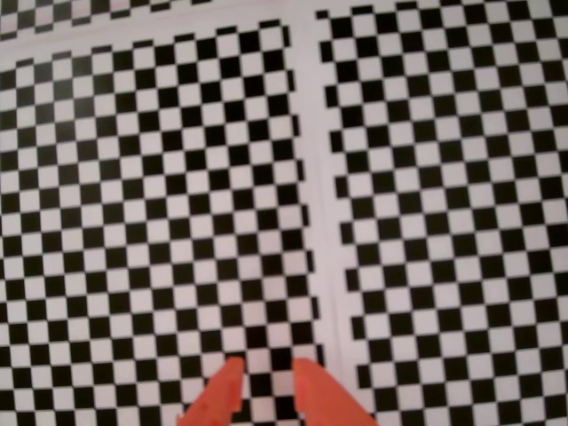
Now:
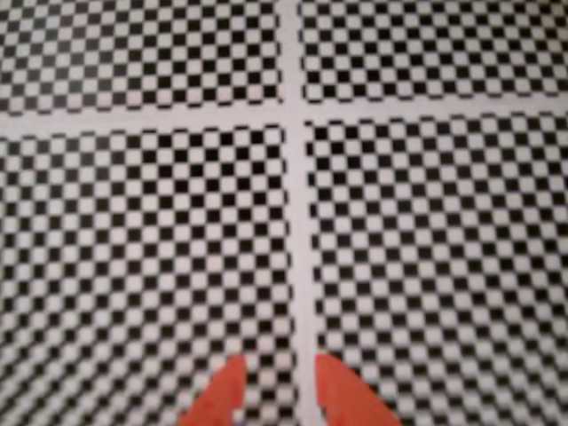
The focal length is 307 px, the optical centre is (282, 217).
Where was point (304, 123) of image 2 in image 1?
[318, 17]
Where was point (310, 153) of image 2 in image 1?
[327, 57]
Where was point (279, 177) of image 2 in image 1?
[283, 96]
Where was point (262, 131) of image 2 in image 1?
[255, 31]
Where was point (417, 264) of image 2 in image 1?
[493, 209]
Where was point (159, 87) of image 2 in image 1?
out of view
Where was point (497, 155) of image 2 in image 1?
out of view
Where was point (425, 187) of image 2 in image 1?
[501, 96]
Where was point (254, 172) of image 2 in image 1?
[247, 92]
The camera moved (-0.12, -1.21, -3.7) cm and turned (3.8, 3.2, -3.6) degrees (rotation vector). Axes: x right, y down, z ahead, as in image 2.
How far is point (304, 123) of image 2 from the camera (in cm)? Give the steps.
Same point in image 1: (318, 17)
Lens distortion: small
Without the rotation = (318, 17) rotated by (-3.8, -3.2, 3.6) degrees = (311, 48)
Parallax in y = 48 - 123 = -75 px
Pixels from centre = 48 - 217 = -169 px
Depth = (focal length * move down - pixels from centre * move ahead) / parallax = (307 * (-1.21) - (-169) * (-3.7)) / (-75) = (-371.47 - 625.3) / (-75) = -996.77 / (-75) = 13.3 cm
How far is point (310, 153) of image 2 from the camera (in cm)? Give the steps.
Same point in image 1: (327, 57)
Lens distortion: small
Without the rotation = (327, 57) rotated by (-3.8, -3.2, 3.6) degrees = (317, 86)
Parallax in y = 86 - 153 = -67 px
Pixels from centre = 86 - 217 = -131 px
Depth = (focal length * move down - pixels from centre * move ahead) / parallax = (307 * (-1.21) - (-131) * (-3.7)) / (-67) = (-371.47 - 484.7) / (-67) = -856.17 / (-67) = 12.8 cm
